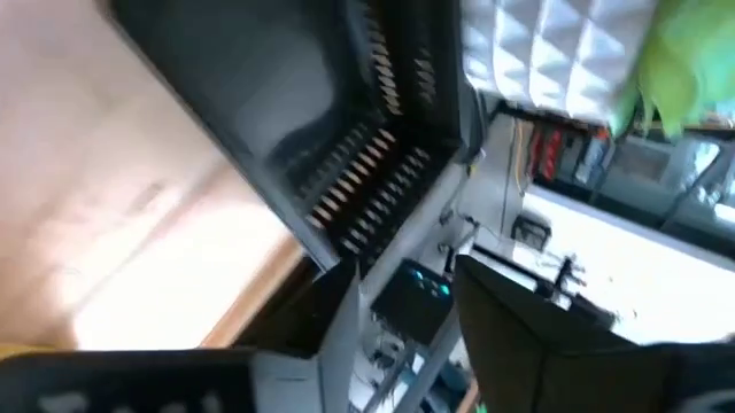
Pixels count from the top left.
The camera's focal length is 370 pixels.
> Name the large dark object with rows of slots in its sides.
It is a black basket.
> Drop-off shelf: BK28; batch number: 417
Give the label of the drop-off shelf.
BK28
> Give me the difference in range between the black basket near 333,137 and the spot at pixel 105,213, the first being farther. No need to be exact. Don't use digits.
Eight centimetres
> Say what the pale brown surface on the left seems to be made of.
Wood
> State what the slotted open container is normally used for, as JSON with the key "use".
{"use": "holding and storing items"}
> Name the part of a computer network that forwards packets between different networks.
A router
> At what distance from the camera does the spot at pixel 435,132 appear? No need to be exact. Don't use digits.
Twenty-four centimetres
> Give the depth of the spot at pixel 368,16 relative to the camera. No need to be exact. Don't use digits.
Eighteen centimetres
